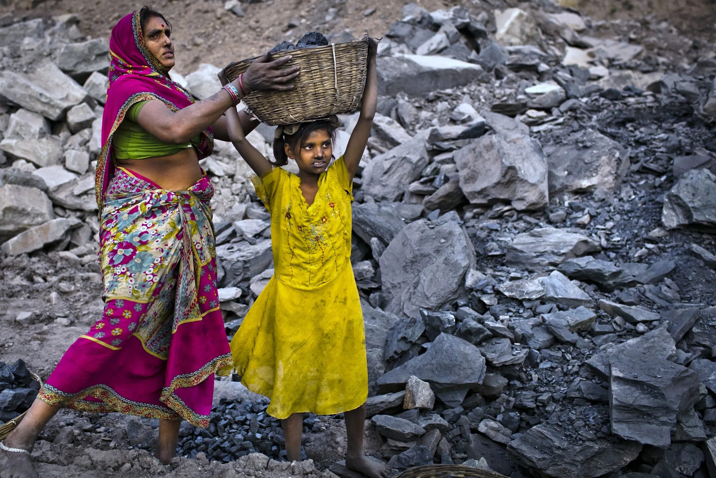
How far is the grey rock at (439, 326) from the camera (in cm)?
345.1
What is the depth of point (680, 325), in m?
3.324
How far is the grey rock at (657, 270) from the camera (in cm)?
385.2
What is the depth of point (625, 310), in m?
3.486
